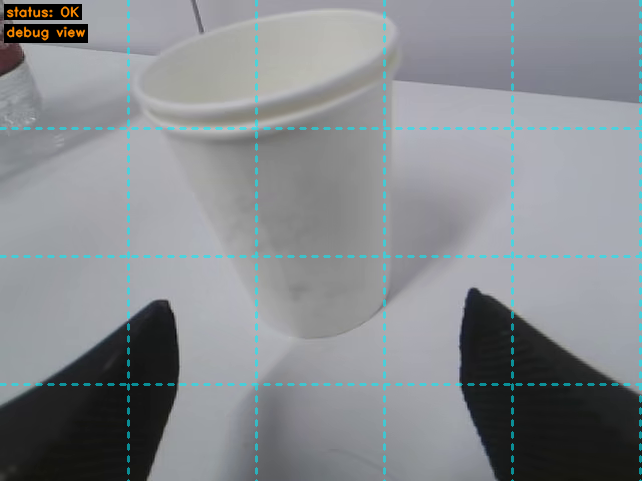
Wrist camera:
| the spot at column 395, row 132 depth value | 0.281 m |
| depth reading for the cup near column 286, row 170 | 0.120 m |
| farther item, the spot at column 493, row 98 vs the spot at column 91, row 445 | the spot at column 493, row 98 |
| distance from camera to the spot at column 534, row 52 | 0.312 m |
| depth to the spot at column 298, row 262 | 0.146 m |
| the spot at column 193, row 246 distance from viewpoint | 0.227 m |
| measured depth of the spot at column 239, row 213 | 0.136 m |
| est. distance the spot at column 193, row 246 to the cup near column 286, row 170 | 0.120 m |
